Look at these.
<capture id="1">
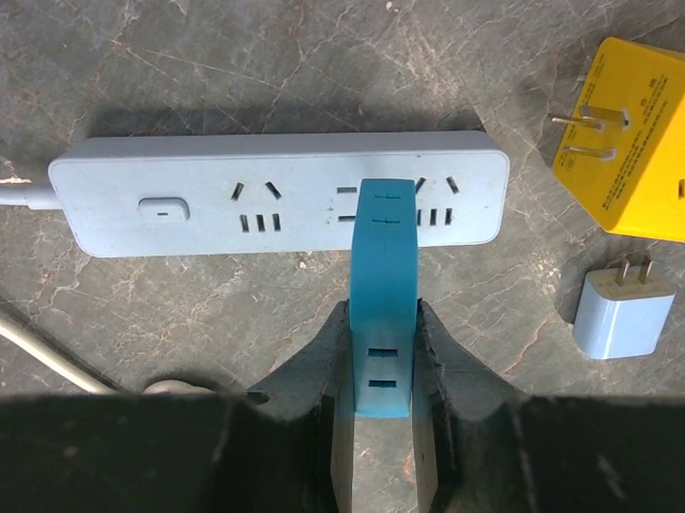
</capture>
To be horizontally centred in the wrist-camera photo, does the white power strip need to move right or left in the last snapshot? right
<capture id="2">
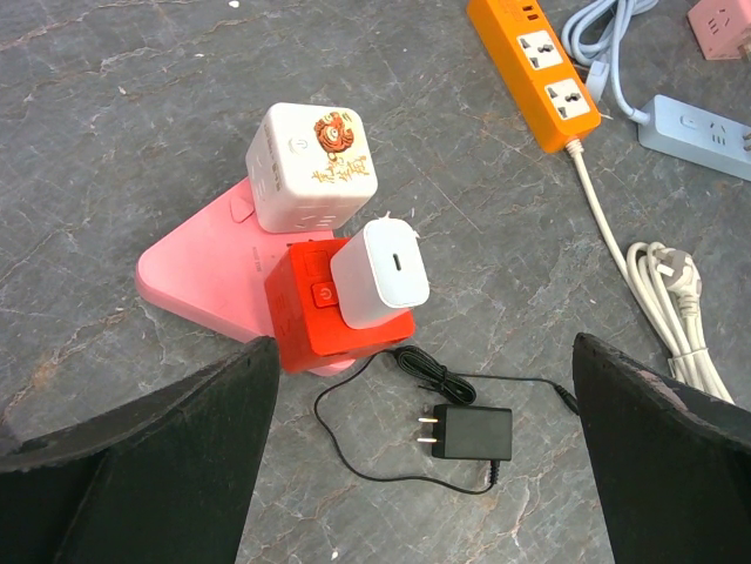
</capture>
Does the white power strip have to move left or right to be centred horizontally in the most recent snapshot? left
